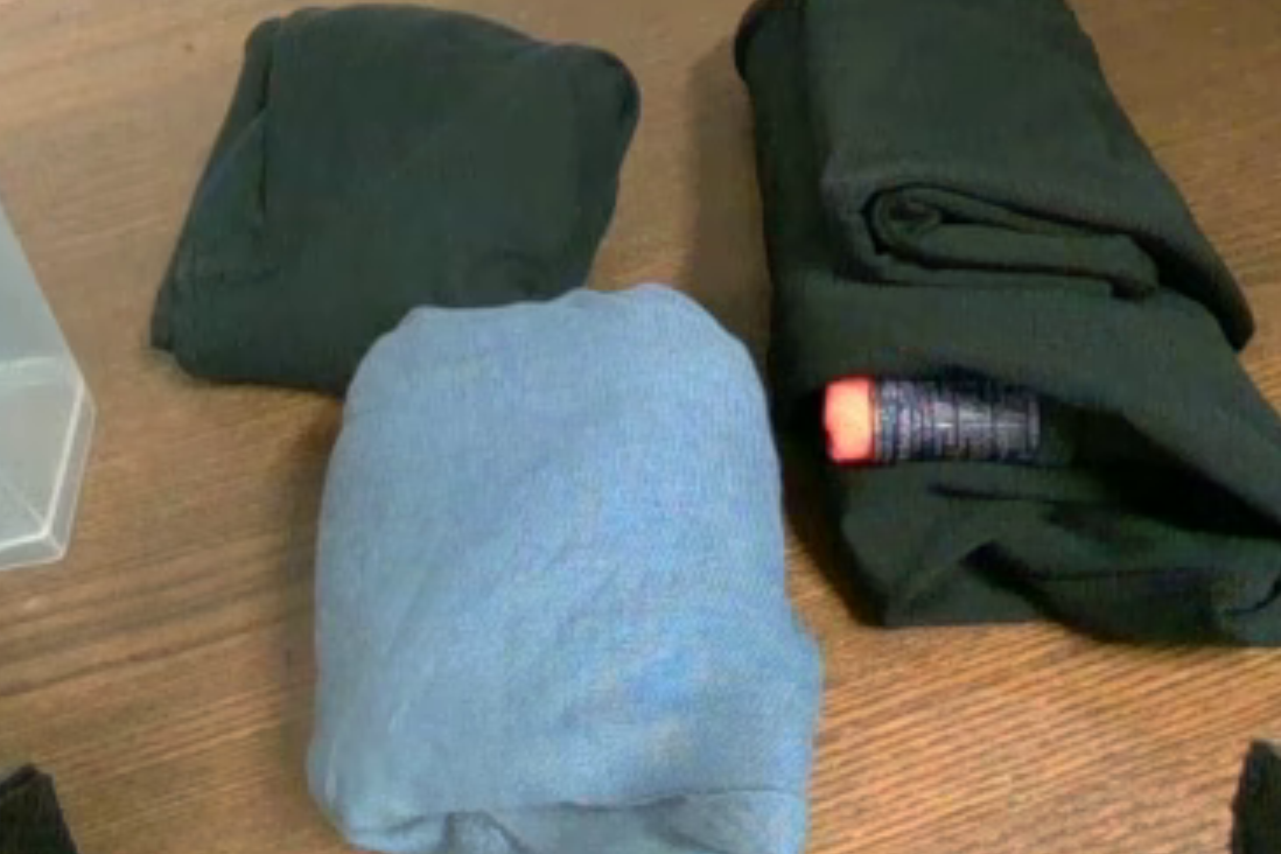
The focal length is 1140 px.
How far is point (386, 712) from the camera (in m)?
0.194
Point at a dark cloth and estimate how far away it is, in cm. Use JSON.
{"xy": [985, 243], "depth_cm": 25.9}
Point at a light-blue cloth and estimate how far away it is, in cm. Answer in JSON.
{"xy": [565, 712], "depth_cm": 18.3}
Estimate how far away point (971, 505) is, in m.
0.243
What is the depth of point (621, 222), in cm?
36.0
